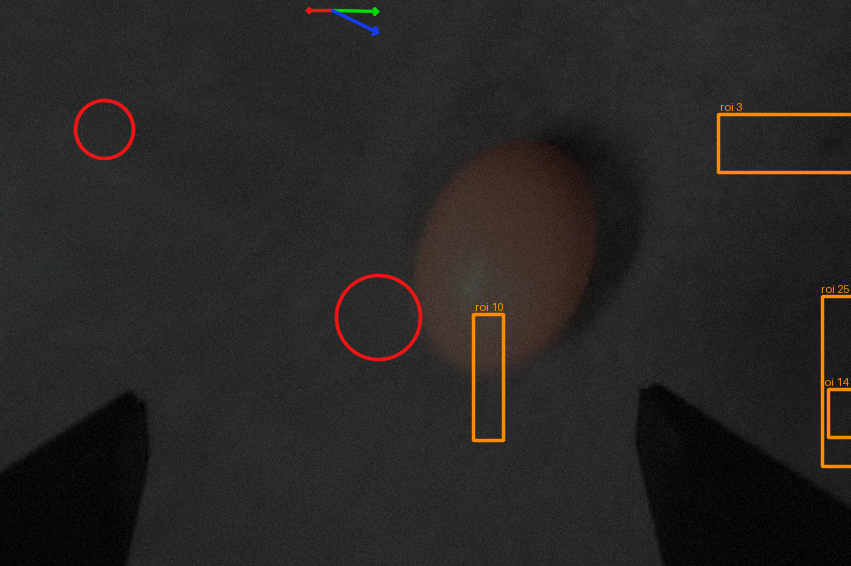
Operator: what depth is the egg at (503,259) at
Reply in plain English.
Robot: About 230 millimeters.
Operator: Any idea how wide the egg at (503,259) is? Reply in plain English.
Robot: Something like 44 millimeters.
